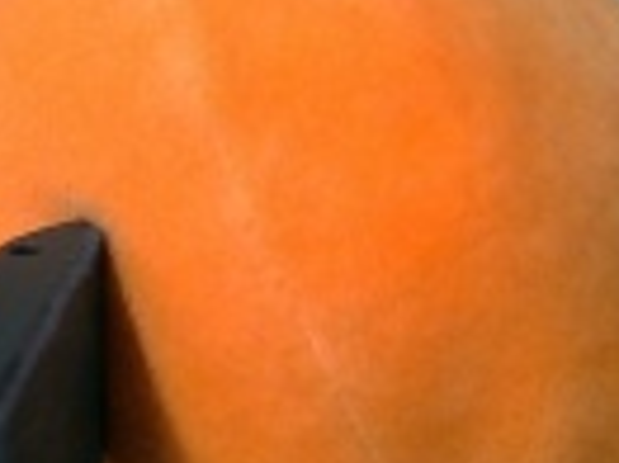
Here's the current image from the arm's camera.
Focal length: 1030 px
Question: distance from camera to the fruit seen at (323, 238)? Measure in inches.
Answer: Approximately 3.3 inches.

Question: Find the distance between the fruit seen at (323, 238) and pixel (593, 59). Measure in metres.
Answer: Straight line: 0.036 metres.

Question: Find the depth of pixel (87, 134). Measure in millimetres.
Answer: Roughly 93 millimetres from the viewpoint.

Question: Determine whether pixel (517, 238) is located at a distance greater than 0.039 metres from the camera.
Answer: yes

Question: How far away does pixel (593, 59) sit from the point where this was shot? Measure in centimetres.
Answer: The depth is 10.1 centimetres.

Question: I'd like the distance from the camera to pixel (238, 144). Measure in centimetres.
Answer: About 8.6 centimetres.

